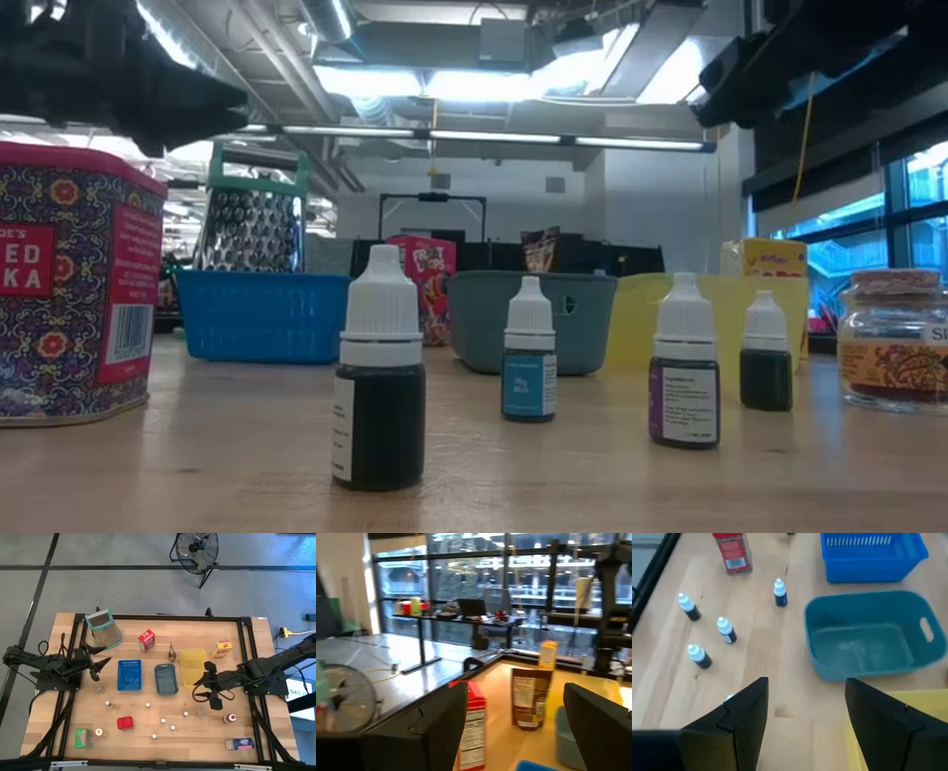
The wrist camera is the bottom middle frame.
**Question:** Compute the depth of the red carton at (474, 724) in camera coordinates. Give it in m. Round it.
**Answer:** 0.3

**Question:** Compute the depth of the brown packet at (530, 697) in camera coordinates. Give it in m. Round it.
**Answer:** 0.4

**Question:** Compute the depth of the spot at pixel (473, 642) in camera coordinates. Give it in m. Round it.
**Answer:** 3.7

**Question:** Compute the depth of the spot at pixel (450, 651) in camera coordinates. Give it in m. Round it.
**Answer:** 3.8

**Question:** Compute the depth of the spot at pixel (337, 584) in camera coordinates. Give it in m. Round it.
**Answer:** 4.0

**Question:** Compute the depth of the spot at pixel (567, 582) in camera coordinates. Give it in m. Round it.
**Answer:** 2.8

